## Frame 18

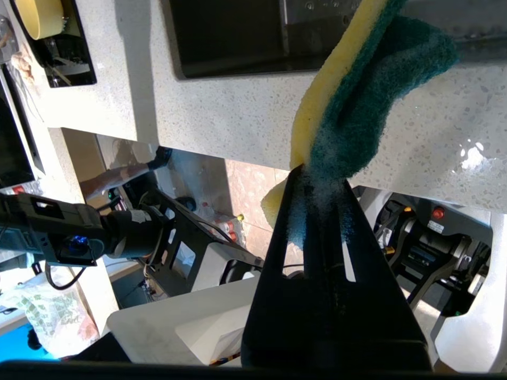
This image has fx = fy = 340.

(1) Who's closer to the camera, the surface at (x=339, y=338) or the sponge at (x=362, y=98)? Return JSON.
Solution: {"result": "surface at (x=339, y=338)"}
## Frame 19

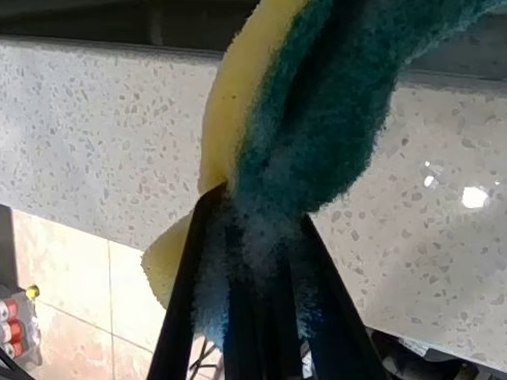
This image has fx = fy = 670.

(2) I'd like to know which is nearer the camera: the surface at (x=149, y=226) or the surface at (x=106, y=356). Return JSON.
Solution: {"result": "surface at (x=149, y=226)"}
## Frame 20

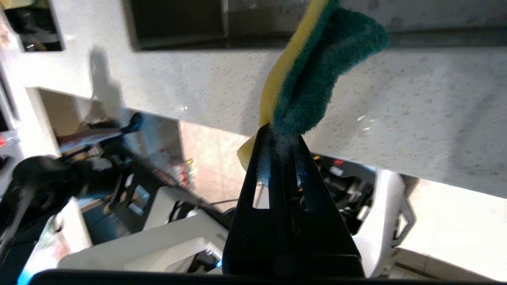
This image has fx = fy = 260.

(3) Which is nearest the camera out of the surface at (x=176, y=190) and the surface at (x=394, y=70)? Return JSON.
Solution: {"result": "surface at (x=394, y=70)"}
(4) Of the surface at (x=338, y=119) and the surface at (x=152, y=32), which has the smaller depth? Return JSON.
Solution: {"result": "surface at (x=338, y=119)"}
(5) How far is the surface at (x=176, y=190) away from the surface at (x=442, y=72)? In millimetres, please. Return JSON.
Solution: {"result_mm": 469}
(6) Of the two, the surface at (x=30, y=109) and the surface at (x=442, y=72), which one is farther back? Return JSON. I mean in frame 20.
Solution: {"result": "surface at (x=30, y=109)"}
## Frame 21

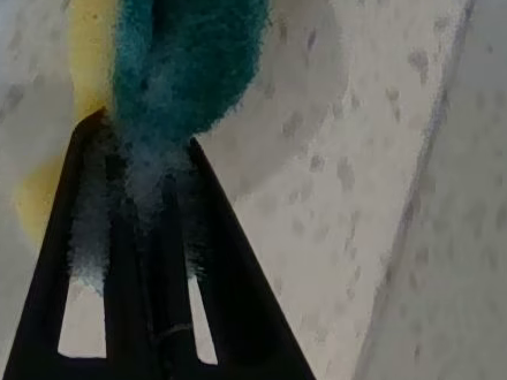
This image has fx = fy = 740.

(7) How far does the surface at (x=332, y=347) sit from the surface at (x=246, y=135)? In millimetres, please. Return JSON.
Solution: {"result_mm": 53}
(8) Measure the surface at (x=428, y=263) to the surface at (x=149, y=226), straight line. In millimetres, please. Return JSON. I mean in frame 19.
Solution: {"result_mm": 139}
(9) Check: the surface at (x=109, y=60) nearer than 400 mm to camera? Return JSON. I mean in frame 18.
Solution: {"result": false}
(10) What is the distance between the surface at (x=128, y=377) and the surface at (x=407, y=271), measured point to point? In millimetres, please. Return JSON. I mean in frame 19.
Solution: {"result_mm": 1562}
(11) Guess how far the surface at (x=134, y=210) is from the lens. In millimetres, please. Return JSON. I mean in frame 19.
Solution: {"result_mm": 332}
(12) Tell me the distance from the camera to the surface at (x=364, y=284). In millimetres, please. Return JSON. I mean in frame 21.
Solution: {"result_mm": 176}
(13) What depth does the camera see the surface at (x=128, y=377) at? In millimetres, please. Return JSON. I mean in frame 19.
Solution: {"result_mm": 1700}
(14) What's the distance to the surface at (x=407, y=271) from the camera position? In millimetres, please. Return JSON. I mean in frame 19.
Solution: {"result_mm": 260}
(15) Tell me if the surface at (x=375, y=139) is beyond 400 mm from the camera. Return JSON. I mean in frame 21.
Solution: {"result": false}
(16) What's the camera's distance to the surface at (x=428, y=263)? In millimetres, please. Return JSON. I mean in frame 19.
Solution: {"result_mm": 254}
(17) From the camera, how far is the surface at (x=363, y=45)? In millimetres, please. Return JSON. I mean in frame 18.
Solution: {"result_mm": 100}
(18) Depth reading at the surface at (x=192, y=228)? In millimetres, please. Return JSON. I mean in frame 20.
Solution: {"result_mm": 412}
